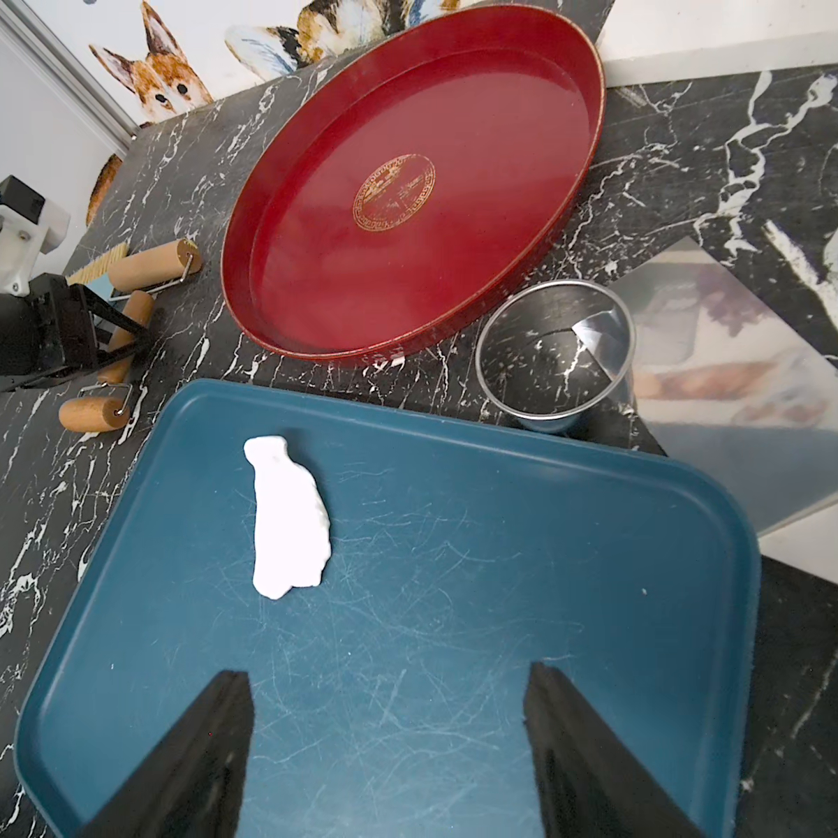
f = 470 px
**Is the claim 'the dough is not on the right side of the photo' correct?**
yes

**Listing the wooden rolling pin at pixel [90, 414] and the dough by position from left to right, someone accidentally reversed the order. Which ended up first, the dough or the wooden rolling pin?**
the dough

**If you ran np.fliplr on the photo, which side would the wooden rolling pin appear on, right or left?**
right

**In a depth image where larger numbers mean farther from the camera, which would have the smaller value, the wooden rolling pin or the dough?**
the dough

